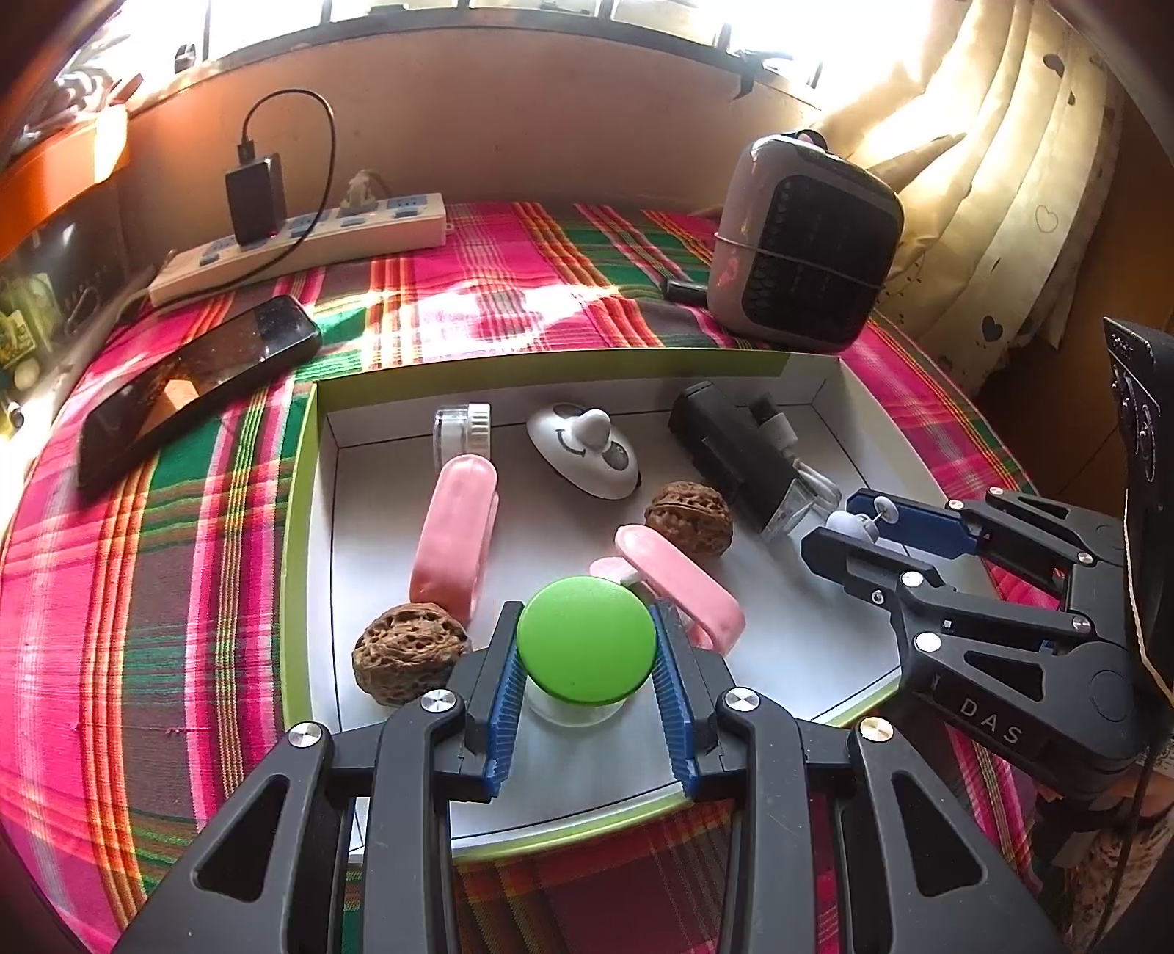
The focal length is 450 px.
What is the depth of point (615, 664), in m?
0.097
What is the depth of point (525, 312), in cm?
23.3
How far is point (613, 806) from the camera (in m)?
0.102
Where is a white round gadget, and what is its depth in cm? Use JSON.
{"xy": [584, 451], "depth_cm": 14.8}
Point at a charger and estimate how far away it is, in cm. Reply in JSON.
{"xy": [254, 201], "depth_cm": 20.8}
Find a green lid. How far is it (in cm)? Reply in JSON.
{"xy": [585, 637], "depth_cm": 10.0}
